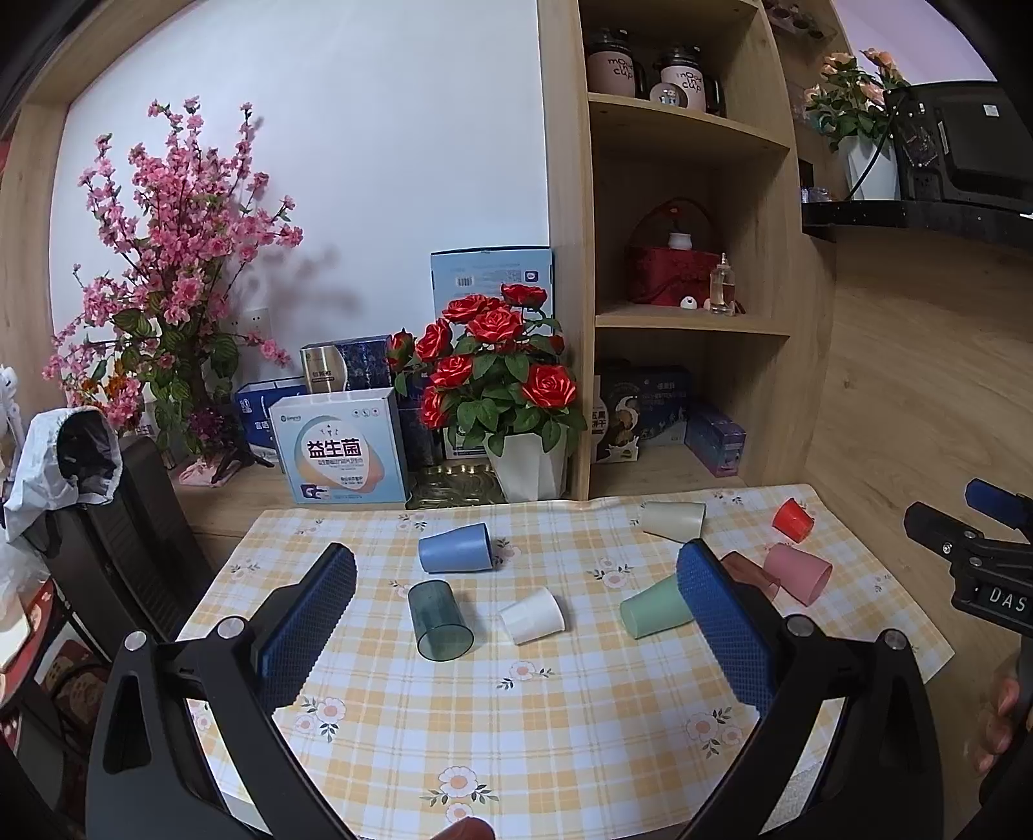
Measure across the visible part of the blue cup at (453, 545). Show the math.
Physical size: about 6.4 cm
Edge pixels: (451, 530), (458, 572)
Size in pixels = sqrt((458 - 451)^2 + (572 - 530)^2) = 43 px
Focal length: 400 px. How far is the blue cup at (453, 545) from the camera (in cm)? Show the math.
Depth = focal length * physical size / size in pixels = 400 * 6.4 / 43 = 59.5 cm
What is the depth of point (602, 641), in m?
0.449
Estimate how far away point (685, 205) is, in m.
0.781
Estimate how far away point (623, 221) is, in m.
0.838
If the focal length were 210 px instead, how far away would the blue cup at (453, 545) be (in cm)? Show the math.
Depth = focal length * physical size / size in pixels = 210 * 6.4 / 43 = 31.3 cm
